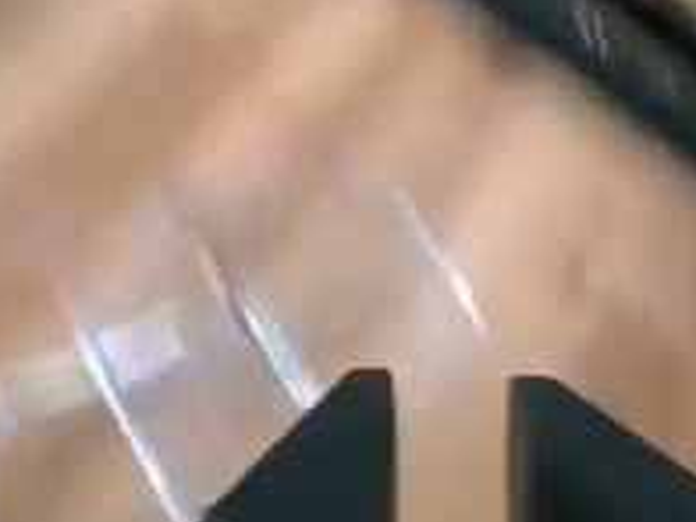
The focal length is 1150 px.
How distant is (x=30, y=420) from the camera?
0.28m

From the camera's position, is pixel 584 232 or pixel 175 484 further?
pixel 584 232

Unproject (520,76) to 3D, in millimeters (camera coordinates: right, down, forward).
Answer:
(64, -69, 427)

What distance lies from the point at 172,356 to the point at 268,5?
14.2 cm

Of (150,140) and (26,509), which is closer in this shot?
(26,509)

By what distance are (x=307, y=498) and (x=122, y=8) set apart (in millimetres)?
309

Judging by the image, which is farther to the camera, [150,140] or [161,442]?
[150,140]

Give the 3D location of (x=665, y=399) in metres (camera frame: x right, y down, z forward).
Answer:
(0.104, 0.045, 0.374)

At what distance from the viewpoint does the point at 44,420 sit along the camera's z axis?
28.3 centimetres

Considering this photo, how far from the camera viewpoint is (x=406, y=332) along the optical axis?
34.4cm

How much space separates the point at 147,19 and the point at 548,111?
151 mm

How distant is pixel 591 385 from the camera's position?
0.36 meters

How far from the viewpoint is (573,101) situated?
1.416 ft

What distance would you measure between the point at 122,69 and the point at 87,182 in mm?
45

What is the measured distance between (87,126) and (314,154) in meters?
0.07

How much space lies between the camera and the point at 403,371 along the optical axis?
33.6 cm

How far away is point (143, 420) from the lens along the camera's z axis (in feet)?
0.96

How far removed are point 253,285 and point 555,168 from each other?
0.441 ft

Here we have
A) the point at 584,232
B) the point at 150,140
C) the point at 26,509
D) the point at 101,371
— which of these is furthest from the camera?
the point at 584,232

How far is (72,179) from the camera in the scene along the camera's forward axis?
0.32 meters

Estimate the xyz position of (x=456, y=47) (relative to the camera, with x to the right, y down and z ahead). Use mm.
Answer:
(40, -78, 419)

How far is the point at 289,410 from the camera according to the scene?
312 millimetres

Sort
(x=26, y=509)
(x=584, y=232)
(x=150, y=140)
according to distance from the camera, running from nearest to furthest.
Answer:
(x=26, y=509), (x=150, y=140), (x=584, y=232)
